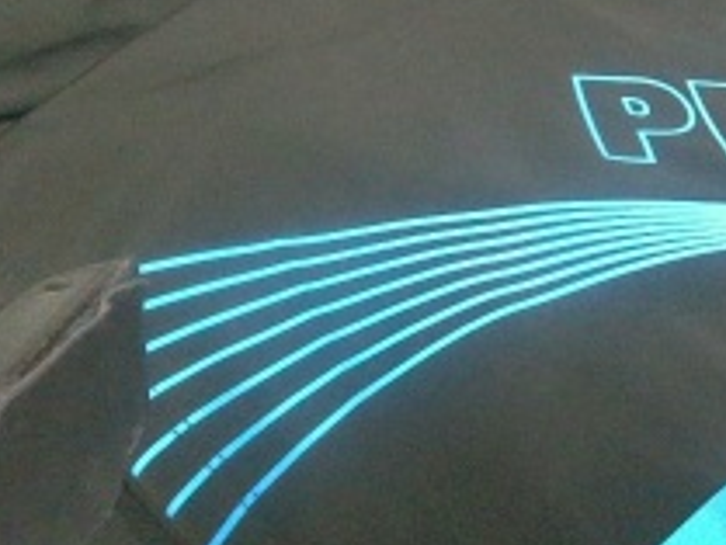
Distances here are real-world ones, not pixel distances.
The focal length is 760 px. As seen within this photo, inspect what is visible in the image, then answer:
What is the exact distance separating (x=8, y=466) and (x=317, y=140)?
142 millimetres

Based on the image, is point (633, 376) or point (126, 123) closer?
point (633, 376)

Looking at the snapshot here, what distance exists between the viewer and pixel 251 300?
0.166m

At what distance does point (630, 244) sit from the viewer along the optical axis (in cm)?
18.2

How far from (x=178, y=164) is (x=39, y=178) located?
3.3cm

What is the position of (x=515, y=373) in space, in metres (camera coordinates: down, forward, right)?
(0.022, 0.162, 0.033)

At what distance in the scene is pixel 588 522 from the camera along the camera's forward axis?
5.66 inches

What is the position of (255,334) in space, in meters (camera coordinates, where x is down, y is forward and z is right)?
(0.013, 0.162, -0.023)

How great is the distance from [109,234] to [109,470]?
101 mm

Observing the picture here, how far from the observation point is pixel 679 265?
0.591 ft

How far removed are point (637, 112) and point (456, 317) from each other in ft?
0.295

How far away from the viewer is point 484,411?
15.7 cm

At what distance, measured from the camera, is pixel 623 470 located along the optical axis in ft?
0.493

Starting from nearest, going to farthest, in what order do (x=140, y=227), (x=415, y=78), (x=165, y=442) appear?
(x=165, y=442) → (x=140, y=227) → (x=415, y=78)

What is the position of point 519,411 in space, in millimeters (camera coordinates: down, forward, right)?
(29, 157, 33)

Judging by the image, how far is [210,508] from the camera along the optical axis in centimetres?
14.1

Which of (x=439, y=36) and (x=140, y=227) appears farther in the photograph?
(x=439, y=36)

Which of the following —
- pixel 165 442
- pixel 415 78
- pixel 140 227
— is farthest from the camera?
pixel 415 78

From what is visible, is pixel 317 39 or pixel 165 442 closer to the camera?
pixel 165 442

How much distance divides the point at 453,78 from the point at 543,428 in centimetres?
10.7

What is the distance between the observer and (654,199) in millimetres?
191

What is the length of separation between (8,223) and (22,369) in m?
0.122

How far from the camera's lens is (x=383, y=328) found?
6.54 inches
